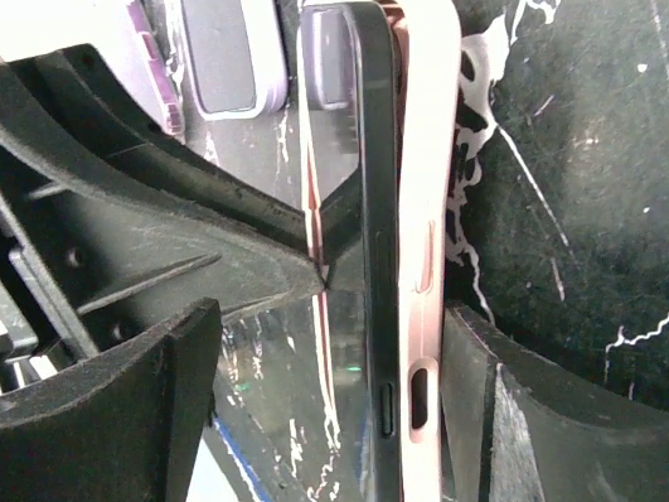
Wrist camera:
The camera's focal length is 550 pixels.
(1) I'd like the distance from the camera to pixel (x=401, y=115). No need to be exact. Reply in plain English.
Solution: Somewhere near 12 cm.
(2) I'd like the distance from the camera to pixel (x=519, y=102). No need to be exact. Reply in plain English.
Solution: Somewhere near 12 cm.
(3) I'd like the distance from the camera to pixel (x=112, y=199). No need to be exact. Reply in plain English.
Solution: Somewhere near 16 cm.
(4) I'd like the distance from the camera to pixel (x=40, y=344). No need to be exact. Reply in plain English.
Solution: Somewhere near 18 cm.
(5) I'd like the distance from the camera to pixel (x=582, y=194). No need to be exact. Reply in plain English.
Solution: Somewhere near 11 cm.
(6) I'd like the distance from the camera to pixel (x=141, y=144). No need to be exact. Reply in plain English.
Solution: Somewhere near 19 cm.
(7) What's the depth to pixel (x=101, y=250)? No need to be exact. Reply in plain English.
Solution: Its depth is about 17 cm.
